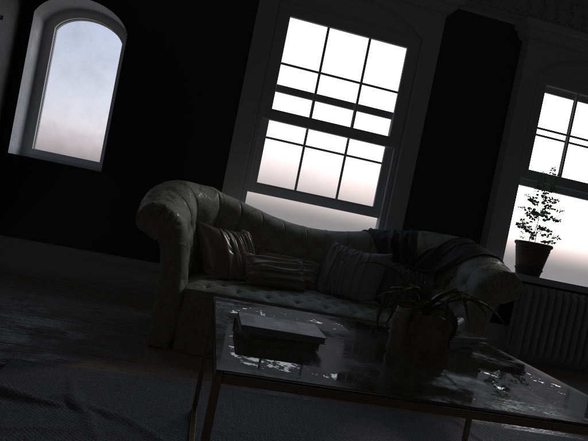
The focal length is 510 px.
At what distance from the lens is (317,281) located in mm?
4286

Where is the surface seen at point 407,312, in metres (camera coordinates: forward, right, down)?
(1.89, 0.42, 0.30)

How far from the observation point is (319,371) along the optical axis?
1554 millimetres

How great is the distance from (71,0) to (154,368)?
3668 millimetres

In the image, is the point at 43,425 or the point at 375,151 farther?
the point at 375,151

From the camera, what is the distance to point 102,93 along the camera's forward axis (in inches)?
200

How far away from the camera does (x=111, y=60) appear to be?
16.6 feet

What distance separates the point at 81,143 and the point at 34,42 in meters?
0.99

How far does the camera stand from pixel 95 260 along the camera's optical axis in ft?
15.8

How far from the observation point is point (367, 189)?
517 centimetres

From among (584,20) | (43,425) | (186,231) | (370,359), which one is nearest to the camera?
(370,359)

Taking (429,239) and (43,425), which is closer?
(43,425)

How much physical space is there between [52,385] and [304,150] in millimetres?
3281

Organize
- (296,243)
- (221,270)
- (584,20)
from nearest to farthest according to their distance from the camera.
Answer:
(221,270), (296,243), (584,20)

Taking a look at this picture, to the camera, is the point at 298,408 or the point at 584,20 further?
the point at 584,20

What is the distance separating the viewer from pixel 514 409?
62.0 inches

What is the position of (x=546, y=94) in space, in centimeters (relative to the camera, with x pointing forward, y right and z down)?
(536, 267, -144)

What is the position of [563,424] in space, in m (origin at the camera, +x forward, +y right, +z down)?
(1.56, 0.83, 0.59)

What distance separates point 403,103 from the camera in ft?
16.7

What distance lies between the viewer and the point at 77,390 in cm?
240

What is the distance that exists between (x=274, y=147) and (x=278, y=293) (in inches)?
70.9

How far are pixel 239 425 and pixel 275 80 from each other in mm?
3442

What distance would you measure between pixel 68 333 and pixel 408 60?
3.95 m
